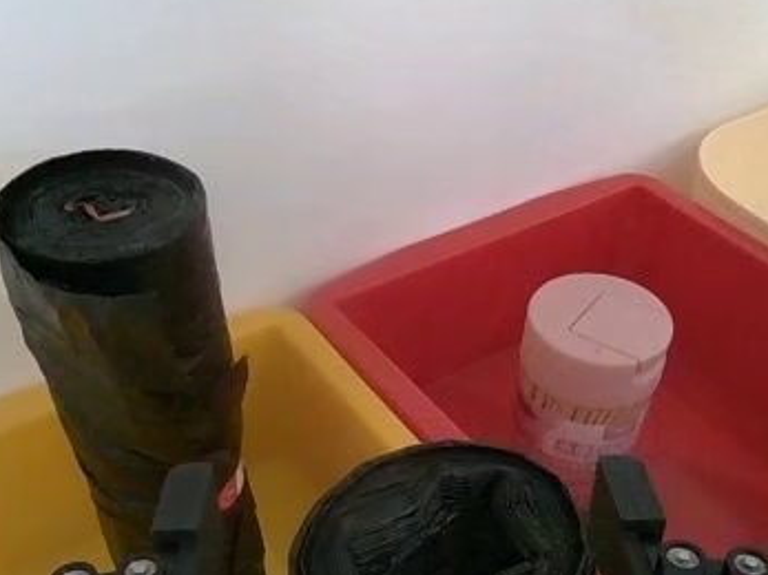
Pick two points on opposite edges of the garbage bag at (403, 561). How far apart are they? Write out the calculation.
Real size ~ 4.5 cm
Opposite edges: (291, 564), (587, 557)
Size in pixels = sqrt((587 - 291)**2 + (564 - 557)**2) = 296 px
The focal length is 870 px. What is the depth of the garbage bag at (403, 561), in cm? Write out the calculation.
Depth = focal length * real size / size in pixels = 870 * 4.5 / 296 = 13.2 cm
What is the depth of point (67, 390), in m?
0.208
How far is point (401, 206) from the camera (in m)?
0.337
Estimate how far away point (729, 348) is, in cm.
38.4
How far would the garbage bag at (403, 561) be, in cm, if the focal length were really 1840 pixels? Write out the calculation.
Depth = focal length * real size / size in pixels = 1840 * 4.5 / 296 = 28.0 cm
